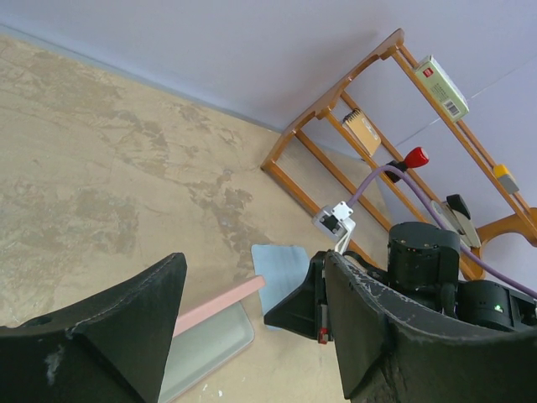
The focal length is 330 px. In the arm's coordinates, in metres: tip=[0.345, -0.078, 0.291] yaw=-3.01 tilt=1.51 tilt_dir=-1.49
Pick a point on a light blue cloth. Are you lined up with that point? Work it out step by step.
Light blue cloth: at (282, 264)
Going straight down, the gripper lands at: (89, 365)
Offset right in the image: about 0.250 m
Offset up in the image: about 0.188 m
Image right, in the arm's axes = (cos(yaw), sin(yaw)) = (cos(-3.01), sin(-3.01)) = (-0.991, -0.131)
Image up, in the arm's axes = (-sin(yaw), cos(yaw)) = (0.131, -0.991)
Move = offset right * image right + offset up * image up = 0.250 * (-0.991, -0.131) + 0.188 * (0.131, -0.991) = (-0.223, -0.219) m
New position = tip + move = (0.345, -0.078) + (-0.223, -0.219) = (0.122, -0.297) m
Distance to move = sqrt((-0.223)^2 + (-0.219)^2) = 0.313 m
Lined up (within 0.02 m)? 0.313 >= 0.02, so no
